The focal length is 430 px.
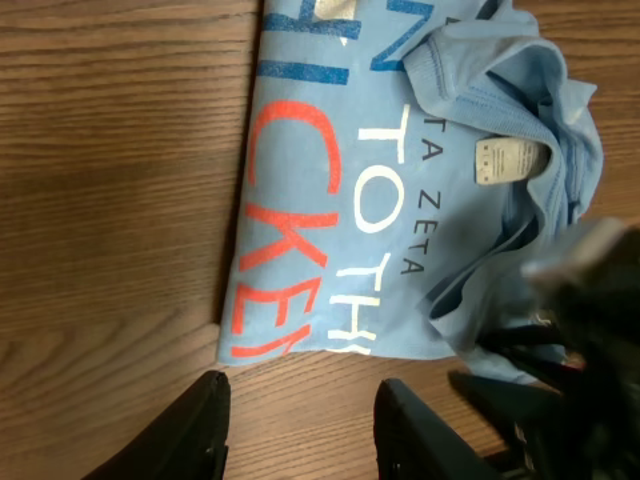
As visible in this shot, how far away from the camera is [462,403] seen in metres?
0.354

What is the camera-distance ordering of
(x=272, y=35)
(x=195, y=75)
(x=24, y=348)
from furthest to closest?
(x=24, y=348)
(x=195, y=75)
(x=272, y=35)

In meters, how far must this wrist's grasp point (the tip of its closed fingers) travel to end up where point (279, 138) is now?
0.138

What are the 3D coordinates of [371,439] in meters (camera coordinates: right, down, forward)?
(0.040, 0.157, 0.341)

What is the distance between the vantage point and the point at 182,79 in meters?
0.220

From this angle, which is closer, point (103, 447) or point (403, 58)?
point (403, 58)

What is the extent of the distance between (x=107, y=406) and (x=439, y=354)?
0.220m

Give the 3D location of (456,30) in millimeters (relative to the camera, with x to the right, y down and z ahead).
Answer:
(67, -103, 214)

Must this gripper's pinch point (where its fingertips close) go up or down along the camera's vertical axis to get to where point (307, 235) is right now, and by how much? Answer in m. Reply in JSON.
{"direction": "up", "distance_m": 0.036}

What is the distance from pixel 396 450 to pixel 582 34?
0.294 metres

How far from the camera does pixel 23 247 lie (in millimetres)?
227

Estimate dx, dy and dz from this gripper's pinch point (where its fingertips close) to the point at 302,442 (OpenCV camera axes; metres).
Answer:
(-0.010, 0.118, 0.229)

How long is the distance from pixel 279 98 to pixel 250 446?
0.245m

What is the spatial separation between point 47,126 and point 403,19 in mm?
181

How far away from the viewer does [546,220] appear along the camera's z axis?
0.832 ft

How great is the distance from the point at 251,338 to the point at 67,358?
115 millimetres

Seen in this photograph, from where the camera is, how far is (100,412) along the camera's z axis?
272 mm

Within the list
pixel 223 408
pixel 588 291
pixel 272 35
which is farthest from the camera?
pixel 272 35

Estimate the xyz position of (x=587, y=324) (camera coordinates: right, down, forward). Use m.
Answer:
(0.102, 0.032, 0.167)

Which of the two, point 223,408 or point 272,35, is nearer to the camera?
point 223,408

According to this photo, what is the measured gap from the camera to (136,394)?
0.901 feet

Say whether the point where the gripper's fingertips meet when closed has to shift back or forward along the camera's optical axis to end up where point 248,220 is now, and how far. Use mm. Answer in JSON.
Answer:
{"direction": "forward", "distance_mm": 128}

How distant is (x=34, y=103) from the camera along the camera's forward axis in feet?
0.677

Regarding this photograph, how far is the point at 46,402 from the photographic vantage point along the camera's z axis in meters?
0.260

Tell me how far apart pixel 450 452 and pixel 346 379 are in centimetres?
26.3

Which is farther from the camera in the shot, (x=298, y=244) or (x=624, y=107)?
(x=624, y=107)

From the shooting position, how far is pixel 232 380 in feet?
0.951
